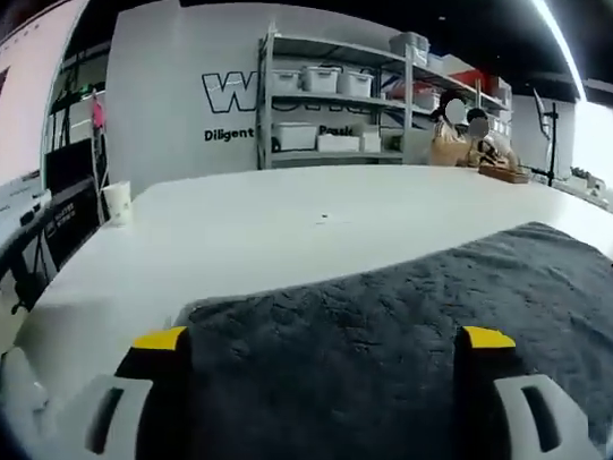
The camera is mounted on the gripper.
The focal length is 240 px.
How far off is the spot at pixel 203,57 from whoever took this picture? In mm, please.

I'd say 1864 millimeters.

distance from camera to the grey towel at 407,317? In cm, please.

18.0 centimeters.

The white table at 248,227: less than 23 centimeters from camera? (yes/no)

no

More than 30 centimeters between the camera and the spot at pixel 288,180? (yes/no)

yes

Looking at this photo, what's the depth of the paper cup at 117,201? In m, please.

The depth is 0.382 meters.

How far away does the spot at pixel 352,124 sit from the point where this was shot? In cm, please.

About 274.4 centimeters from the camera.

